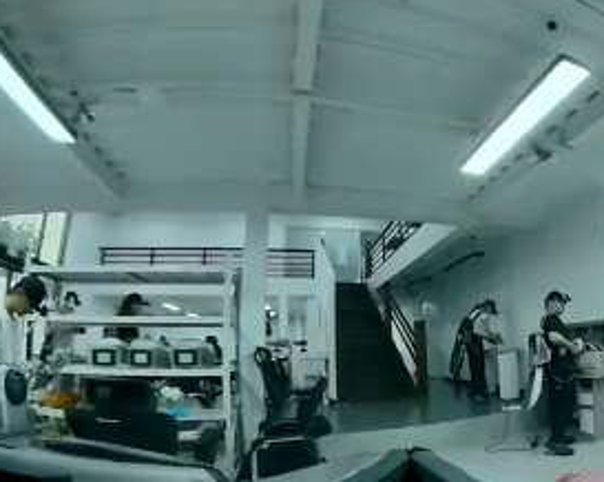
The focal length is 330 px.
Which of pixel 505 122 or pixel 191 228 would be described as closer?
pixel 505 122

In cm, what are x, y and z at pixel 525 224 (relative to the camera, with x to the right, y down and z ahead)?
(291.4, -29.7, 376.7)

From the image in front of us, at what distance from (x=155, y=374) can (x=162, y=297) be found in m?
0.725

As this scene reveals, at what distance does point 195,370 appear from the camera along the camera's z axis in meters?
2.642

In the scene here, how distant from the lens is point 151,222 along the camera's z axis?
4849 mm

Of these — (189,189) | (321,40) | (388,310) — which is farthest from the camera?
(388,310)

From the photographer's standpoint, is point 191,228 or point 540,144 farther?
point 191,228

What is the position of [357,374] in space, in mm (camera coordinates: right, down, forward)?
(759, 2009, 4738)

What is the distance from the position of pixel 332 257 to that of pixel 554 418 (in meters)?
3.657

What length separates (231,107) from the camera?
96.71 inches

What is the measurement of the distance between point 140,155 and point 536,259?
4633mm

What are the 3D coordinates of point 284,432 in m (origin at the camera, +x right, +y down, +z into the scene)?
(-0.187, 1.330, 2.189)

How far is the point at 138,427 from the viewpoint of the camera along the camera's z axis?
1208mm

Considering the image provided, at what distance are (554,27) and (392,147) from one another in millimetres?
1578

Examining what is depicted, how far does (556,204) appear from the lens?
329.6 centimetres

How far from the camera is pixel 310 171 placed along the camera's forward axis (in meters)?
3.277

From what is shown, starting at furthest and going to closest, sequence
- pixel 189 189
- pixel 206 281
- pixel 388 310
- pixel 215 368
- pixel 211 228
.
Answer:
1. pixel 388 310
2. pixel 211 228
3. pixel 189 189
4. pixel 206 281
5. pixel 215 368

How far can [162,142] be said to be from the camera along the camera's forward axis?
290.9 cm

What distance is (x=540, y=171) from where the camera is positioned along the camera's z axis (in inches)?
99.23

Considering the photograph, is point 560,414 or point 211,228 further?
point 211,228

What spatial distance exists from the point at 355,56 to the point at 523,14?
99.1cm

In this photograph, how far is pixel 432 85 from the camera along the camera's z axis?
6.702 feet

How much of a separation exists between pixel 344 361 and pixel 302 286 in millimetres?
1296
